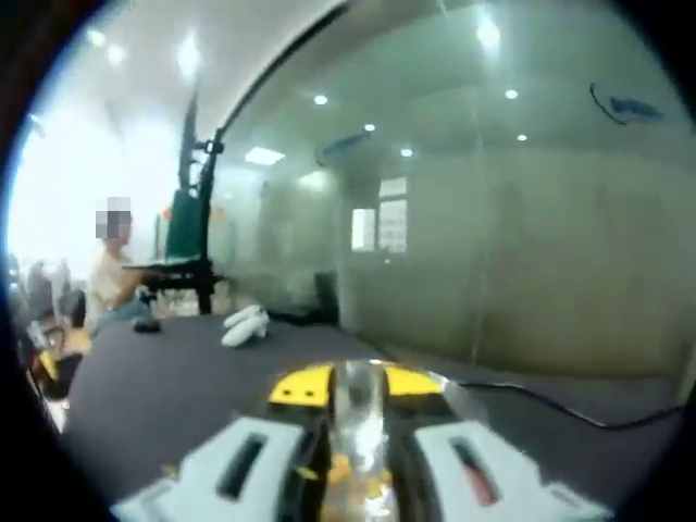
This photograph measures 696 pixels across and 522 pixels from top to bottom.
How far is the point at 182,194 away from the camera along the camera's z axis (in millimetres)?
613

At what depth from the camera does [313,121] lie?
2.414 ft

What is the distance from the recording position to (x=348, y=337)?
1.816 feet

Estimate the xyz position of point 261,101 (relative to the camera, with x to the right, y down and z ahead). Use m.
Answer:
(-0.674, -1.141, 1.212)

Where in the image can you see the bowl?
[359, 419]

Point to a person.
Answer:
(109, 285)

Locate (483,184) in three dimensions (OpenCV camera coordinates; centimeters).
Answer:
(24.4, -15.2, 37.4)

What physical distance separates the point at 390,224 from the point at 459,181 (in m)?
0.195

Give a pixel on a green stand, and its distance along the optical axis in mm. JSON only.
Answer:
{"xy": [185, 234], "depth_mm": 677}

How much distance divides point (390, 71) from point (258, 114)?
1153mm

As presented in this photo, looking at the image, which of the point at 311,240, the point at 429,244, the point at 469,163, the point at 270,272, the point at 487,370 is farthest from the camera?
the point at 270,272

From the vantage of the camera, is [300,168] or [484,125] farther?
[300,168]

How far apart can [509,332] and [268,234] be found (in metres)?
0.978

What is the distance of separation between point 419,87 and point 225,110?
2.333 m

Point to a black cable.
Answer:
(549,404)

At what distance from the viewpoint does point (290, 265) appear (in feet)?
2.830

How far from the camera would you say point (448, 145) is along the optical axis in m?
0.413

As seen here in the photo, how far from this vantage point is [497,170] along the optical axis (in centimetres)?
34.8

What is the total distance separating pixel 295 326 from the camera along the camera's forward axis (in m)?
0.613

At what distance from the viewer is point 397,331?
1.799 ft

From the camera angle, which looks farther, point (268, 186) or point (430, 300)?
point (268, 186)
